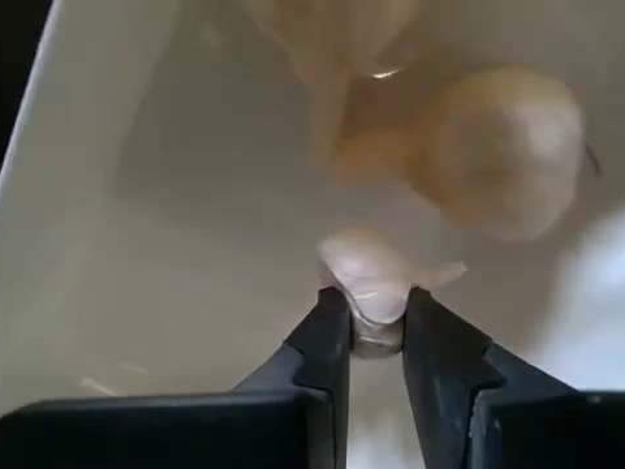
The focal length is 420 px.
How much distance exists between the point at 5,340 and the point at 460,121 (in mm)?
177

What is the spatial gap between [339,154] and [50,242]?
0.100 meters

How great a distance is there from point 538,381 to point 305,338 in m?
0.038

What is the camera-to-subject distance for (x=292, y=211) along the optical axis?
14.2 cm

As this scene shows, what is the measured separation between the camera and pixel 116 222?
0.143m

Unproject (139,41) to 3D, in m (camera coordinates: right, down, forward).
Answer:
(-0.047, -0.053, 0.119)

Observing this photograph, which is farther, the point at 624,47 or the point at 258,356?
the point at 258,356

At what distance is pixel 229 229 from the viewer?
5.71 inches

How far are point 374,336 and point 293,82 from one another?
7.4cm

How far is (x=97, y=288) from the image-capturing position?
155 mm

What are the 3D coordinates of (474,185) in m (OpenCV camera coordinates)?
(0.047, -0.014, 0.120)

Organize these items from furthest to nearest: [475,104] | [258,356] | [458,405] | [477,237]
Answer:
[258,356], [477,237], [475,104], [458,405]

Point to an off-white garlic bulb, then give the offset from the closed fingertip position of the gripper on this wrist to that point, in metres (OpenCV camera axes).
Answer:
(367,266), offset (-0.004, -0.011, 0.000)

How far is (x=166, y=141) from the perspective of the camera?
0.432ft

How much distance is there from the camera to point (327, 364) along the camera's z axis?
0.067 metres

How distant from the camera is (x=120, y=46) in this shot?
0.119 m

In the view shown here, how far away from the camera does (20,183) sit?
136mm

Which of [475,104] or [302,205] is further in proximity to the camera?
[302,205]
